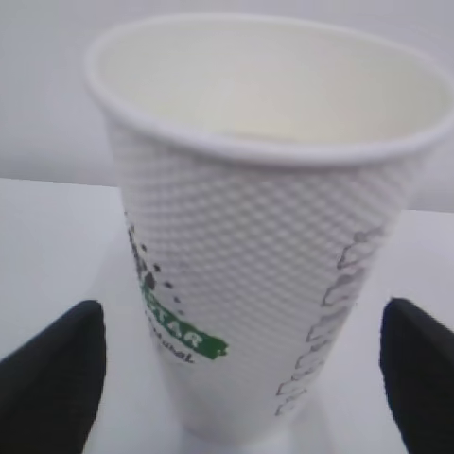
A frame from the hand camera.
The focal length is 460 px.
<question>What is the up/down distance the TCP must travel in the tool frame to align with the paper cup at [263, 237]? No need to be exact.</question>
<answer>up 4 centimetres</answer>
